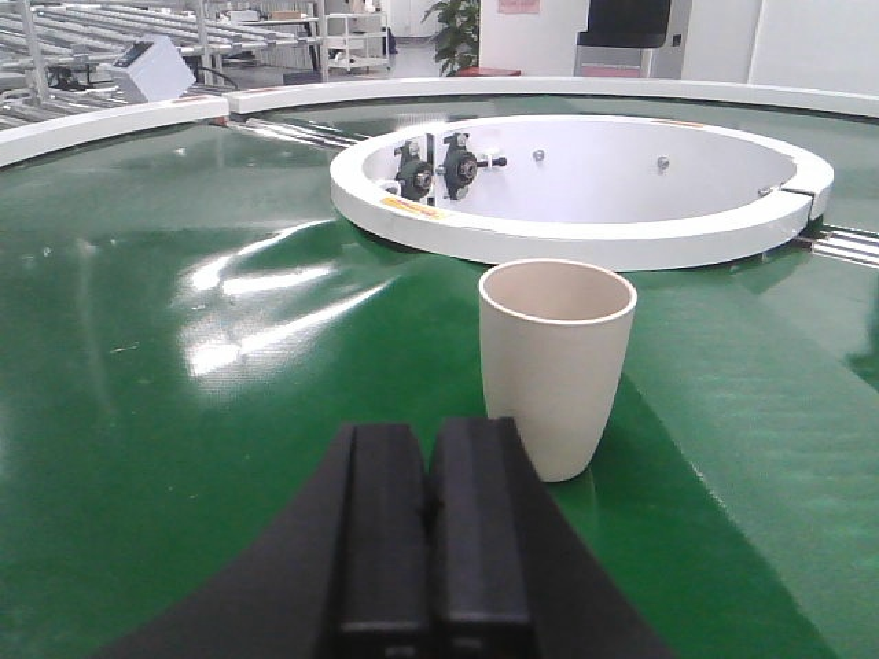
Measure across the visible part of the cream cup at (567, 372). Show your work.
Real size ≈ 6.9 cm
Endpoints: (481, 354), (618, 383)
Size in pixels = √((618 − 481)² + (383 − 354)²) = 140 px
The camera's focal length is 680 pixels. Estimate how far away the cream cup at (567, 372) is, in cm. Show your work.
Depth = focal length × real size / size in pixels = 680 × 6.9 / 140 = 33.5 cm
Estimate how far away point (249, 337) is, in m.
0.501
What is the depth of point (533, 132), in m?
1.098
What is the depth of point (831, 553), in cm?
31.1
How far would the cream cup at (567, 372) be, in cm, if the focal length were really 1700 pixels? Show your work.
Depth = focal length × real size / size in pixels = 1700 × 6.9 / 140 = 83.8 cm
